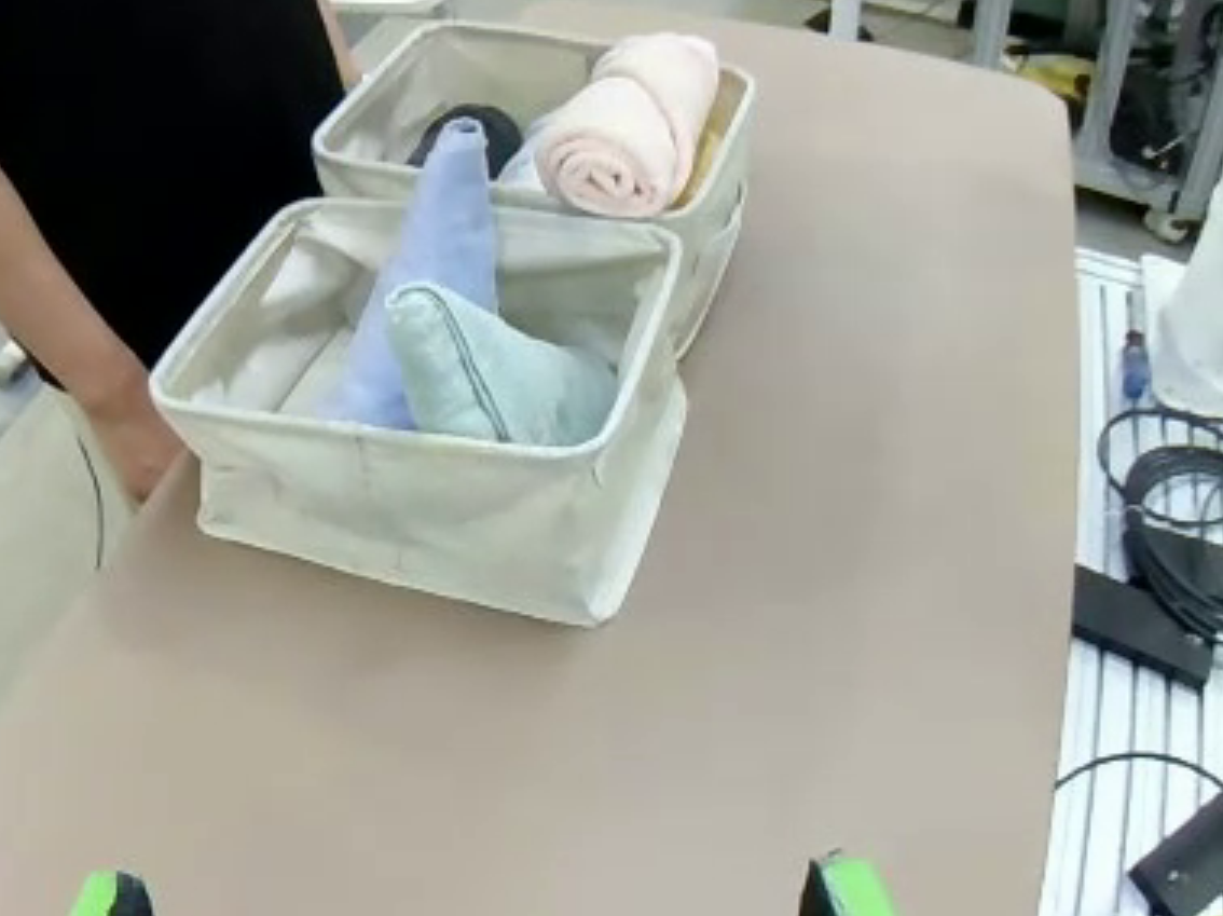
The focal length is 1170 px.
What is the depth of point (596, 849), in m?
0.60
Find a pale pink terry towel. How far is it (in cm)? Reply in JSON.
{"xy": [616, 147], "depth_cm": 68.0}
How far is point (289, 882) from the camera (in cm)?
60.1
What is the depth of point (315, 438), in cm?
63.2
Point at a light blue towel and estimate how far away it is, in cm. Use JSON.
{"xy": [448, 228], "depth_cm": 69.1}
